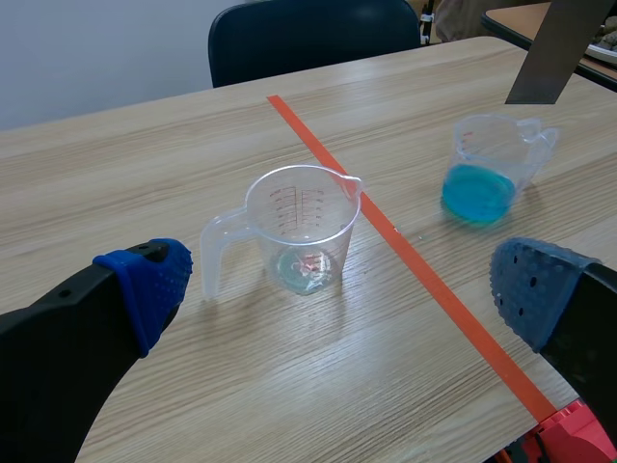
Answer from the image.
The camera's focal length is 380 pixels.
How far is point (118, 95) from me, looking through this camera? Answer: around 98.3 centimetres
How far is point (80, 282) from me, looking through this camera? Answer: around 7.9 centimetres
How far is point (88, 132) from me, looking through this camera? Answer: around 52.7 centimetres
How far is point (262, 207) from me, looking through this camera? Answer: around 33.6 centimetres
